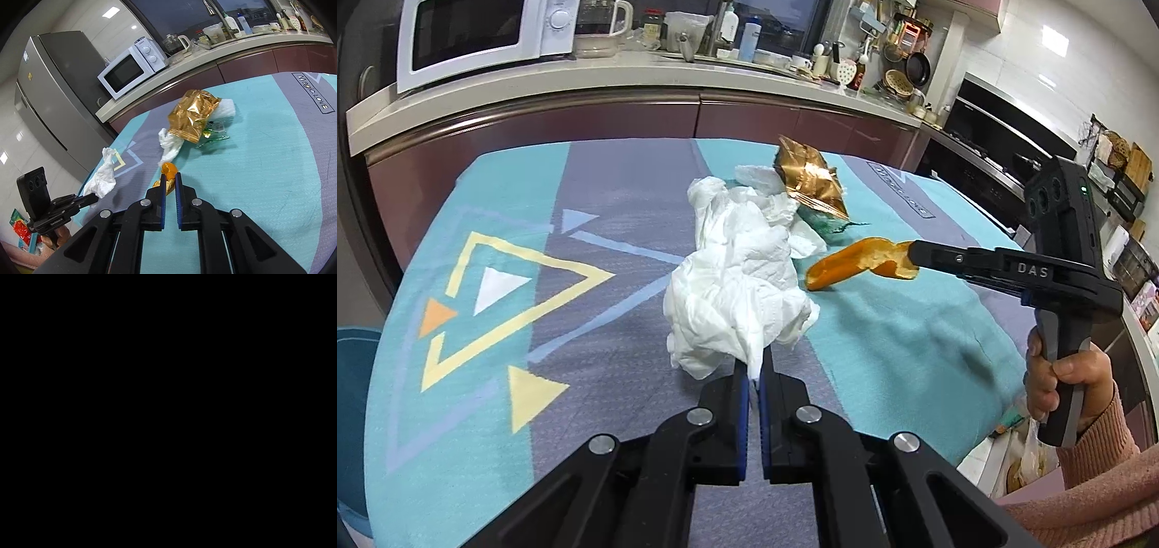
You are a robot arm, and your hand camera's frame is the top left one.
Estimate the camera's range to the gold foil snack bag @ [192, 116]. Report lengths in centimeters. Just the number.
18.7

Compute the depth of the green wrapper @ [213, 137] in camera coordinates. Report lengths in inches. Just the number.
8.0

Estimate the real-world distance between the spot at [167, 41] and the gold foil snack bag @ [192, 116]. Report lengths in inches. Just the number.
38.4

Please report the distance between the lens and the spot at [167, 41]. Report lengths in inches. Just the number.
30.5

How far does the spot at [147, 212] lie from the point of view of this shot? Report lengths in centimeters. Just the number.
7.2

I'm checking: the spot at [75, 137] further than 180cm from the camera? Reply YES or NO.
NO

